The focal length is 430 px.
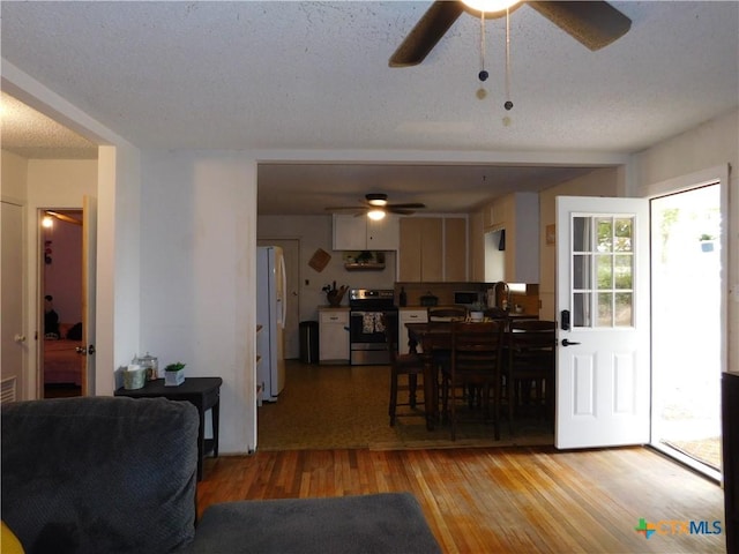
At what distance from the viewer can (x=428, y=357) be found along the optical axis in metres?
3.79

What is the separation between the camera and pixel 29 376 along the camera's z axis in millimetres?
3568

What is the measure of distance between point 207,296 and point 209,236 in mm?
465

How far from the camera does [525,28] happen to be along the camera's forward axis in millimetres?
1715

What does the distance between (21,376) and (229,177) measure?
2388mm

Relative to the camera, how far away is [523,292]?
5574 millimetres

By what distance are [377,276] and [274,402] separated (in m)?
3.06

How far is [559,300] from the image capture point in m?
3.31

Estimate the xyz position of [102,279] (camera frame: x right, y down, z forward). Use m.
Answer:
(-1.82, 0.02, 2.92)

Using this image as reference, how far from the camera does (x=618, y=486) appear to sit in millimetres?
2773

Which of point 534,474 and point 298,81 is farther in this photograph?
point 534,474

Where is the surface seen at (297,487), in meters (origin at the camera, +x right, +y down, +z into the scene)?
(-0.47, 1.37, 2.79)

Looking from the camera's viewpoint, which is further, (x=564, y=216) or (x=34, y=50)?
(x=564, y=216)

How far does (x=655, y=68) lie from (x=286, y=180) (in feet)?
11.1

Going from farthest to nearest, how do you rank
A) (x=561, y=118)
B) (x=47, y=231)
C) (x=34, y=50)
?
(x=47, y=231)
(x=561, y=118)
(x=34, y=50)

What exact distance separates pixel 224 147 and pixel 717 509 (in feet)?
13.0

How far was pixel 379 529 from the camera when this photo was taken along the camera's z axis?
4.91 feet

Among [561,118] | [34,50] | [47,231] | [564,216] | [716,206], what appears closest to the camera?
[34,50]

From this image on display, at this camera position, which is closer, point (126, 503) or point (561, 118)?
point (126, 503)

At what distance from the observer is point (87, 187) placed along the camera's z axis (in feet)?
12.1

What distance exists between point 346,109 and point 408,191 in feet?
8.96

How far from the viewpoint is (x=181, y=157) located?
10.9 feet

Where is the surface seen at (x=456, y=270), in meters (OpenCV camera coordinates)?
(1.40, -0.10, 6.88)
